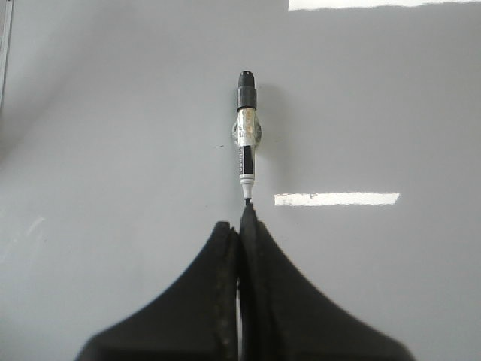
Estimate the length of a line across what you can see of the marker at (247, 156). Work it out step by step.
Actual size ≈ 13.2 cm
Endpoints: (247, 71), (247, 204)
Apparent size = 204 - 71 = 133 px
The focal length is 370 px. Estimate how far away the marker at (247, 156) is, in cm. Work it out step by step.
Depth = focal length · actual size / apparent size = 370 · 13.2 / 133 = 36.7 cm
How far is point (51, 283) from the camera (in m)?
0.359
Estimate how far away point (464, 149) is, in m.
0.370
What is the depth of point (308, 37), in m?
0.400
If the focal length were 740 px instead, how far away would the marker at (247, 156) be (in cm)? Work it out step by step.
Depth = focal length · actual size / apparent size = 740 · 13.2 / 133 = 73.4 cm
